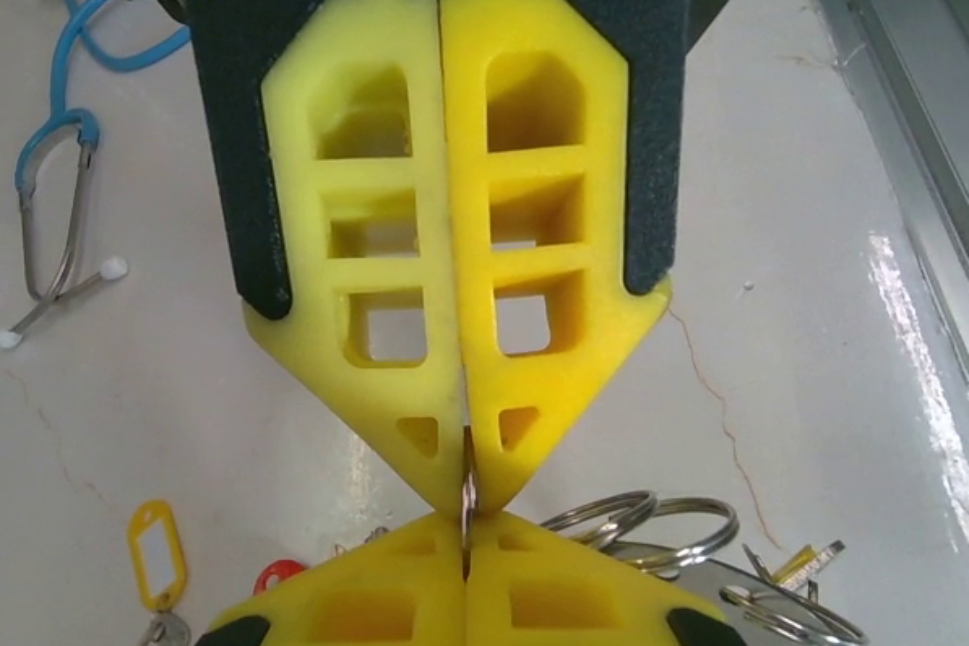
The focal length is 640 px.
If this photo were mirrored left-to-right, would the thin silvery strip seen at column 466, row 490 then appear to the right of the yellow-tagged key seen at column 156, row 580?
=> No.
Suppose a pointer is wrongly resting on the thin silvery strip seen at column 466, row 490 instead of the yellow-tagged key seen at column 156, row 580. To fix it, should it slide left or right in the picture?
=> Left.
